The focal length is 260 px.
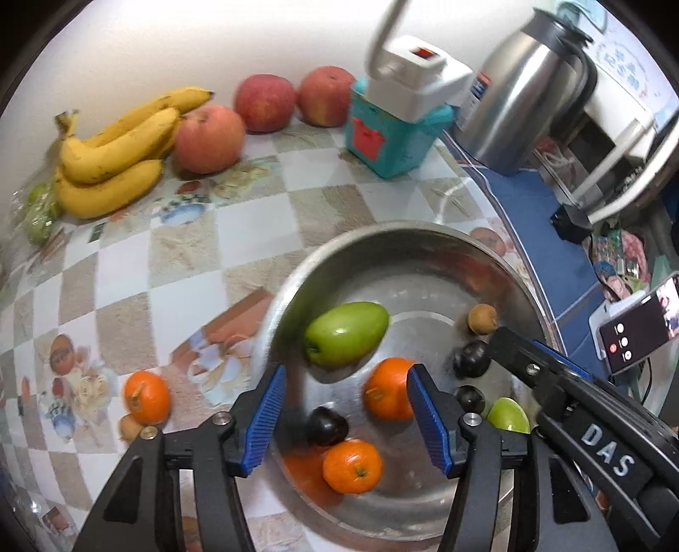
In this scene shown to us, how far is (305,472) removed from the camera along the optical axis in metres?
0.131

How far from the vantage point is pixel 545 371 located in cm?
8.3

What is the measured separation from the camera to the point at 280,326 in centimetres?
15.0

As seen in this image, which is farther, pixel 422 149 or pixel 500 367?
pixel 422 149

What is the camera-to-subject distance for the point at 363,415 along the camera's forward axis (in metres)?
0.167

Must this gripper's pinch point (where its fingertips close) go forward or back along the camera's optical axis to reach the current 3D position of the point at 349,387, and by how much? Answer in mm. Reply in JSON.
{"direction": "forward", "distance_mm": 41}

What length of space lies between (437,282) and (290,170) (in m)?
0.172

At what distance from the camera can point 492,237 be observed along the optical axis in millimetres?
240

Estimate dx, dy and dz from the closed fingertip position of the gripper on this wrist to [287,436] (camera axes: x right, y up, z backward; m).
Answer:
(-0.033, -0.048, -0.008)

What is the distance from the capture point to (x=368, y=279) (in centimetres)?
19.3

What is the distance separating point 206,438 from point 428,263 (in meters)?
0.191

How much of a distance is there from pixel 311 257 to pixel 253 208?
8.8cm

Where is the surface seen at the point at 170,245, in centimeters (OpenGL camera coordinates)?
(-14.7, 4.5, -18.3)

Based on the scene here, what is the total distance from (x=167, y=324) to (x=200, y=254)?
0.061 metres

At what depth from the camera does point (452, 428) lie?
0.230 ft

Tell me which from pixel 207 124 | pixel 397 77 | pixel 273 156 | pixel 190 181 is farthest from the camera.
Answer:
pixel 273 156

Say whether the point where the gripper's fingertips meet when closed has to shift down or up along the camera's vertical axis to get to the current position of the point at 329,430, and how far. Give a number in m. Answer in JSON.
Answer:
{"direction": "down", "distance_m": 0.043}

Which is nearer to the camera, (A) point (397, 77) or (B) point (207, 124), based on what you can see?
(A) point (397, 77)

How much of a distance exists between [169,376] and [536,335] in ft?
0.964

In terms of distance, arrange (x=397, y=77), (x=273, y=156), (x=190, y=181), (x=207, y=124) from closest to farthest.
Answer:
(x=397, y=77) < (x=207, y=124) < (x=190, y=181) < (x=273, y=156)

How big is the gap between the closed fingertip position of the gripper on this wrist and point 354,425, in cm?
6.1

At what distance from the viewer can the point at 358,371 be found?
176 millimetres

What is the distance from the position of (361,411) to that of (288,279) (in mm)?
101

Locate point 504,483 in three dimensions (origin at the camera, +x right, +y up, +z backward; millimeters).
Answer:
(125, -143, -135)

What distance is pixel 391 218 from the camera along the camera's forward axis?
0.743ft

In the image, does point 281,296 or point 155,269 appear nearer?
point 281,296

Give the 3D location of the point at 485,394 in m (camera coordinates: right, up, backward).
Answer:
(0.117, -0.079, -0.183)
